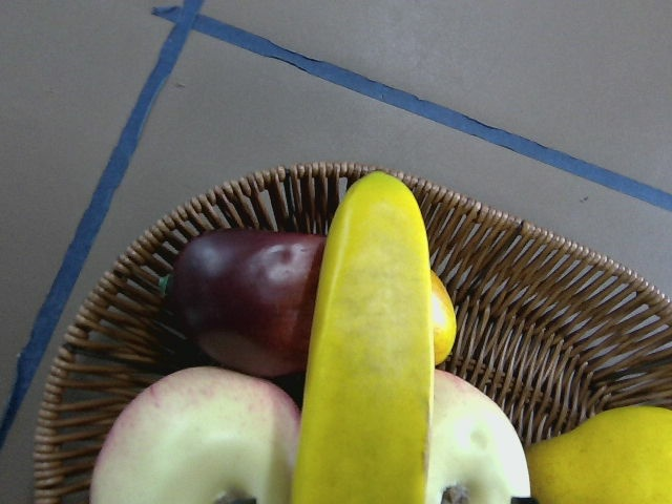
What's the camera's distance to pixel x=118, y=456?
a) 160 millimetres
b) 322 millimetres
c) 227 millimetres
a
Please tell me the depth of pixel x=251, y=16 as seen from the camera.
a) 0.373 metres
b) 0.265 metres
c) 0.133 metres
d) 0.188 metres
b
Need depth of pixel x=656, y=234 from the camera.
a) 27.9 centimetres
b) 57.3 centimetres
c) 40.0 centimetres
a
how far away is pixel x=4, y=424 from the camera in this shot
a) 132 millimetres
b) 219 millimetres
b
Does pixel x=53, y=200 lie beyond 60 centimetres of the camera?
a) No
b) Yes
a
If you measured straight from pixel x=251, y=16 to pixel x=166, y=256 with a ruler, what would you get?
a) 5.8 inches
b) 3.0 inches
a
